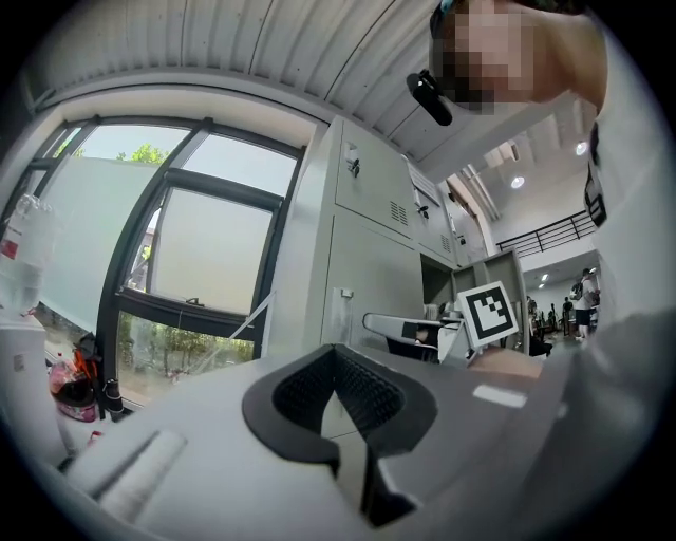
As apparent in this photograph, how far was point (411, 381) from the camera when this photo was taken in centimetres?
5.9

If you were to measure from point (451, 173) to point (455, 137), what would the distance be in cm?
39.1

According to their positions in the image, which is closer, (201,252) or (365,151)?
(365,151)

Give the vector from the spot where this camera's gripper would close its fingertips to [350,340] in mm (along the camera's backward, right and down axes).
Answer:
(-154, 19, 75)

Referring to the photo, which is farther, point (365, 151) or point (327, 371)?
point (365, 151)

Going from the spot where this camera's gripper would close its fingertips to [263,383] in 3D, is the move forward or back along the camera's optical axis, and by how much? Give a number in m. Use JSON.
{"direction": "back", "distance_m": 0.051}

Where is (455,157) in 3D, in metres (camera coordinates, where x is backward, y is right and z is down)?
(-1.184, 1.216, -1.105)

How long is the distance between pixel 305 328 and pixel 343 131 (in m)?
0.58

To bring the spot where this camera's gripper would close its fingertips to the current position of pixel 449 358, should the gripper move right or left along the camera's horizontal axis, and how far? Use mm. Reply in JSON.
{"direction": "right", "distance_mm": 118}

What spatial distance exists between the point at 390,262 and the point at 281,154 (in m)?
1.46

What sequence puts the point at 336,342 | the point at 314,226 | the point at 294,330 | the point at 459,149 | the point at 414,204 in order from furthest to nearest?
1. the point at 459,149
2. the point at 414,204
3. the point at 314,226
4. the point at 294,330
5. the point at 336,342

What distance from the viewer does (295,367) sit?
0.244ft

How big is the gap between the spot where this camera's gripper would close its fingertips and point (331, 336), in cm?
15.3

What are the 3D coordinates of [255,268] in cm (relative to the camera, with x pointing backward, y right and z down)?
(-94.5, -50.3, 0.8)

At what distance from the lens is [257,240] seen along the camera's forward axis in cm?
99.0

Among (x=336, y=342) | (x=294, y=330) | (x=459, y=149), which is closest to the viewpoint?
(x=336, y=342)

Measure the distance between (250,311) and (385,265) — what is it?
85.3cm

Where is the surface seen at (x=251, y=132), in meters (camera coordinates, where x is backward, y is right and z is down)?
(-1.074, -0.740, -1.210)

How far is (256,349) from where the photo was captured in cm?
75.1

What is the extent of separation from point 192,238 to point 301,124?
119.7cm

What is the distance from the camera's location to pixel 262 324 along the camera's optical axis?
31.42 inches

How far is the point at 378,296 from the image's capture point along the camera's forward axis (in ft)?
1.05

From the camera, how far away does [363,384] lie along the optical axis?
7.5 centimetres

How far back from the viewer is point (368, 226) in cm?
35.5

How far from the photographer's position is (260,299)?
2.825 ft

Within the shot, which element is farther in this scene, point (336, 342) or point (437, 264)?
point (437, 264)

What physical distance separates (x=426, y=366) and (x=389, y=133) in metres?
1.97
